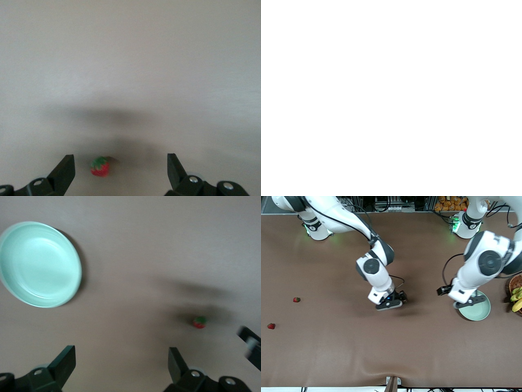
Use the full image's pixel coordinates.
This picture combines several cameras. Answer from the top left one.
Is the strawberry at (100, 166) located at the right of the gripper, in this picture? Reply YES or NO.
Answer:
NO
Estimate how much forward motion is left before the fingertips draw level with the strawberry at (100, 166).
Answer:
approx. 84 mm
